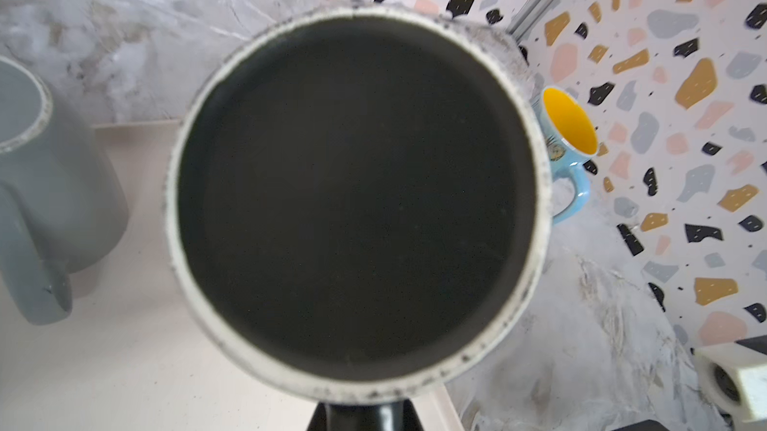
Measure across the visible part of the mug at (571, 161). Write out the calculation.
True size ≈ 13.0 cm
Edge pixels: (558, 87), (580, 208)
Apparent size = √((580 − 558)² + (208 − 87)²) = 123 px
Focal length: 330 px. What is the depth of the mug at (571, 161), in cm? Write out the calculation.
Distance from the camera = focal length × true size ÷ apparent size = 330 × 13.0 ÷ 123 = 34.9 cm
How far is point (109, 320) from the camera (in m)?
0.204
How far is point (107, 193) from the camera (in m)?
0.195
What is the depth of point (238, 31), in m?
0.335
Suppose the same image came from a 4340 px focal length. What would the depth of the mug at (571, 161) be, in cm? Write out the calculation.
Distance from the camera = focal length × true size ÷ apparent size = 4340 × 13.0 ÷ 123 = 458.7 cm
